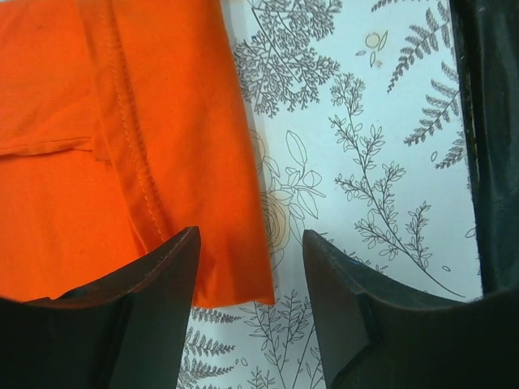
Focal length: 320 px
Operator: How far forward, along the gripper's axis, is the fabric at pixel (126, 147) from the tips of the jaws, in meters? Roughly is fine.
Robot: ~0.04 meters
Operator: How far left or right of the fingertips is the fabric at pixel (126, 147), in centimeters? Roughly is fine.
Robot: Left by 6 centimeters
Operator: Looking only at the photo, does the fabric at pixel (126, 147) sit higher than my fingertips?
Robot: Yes
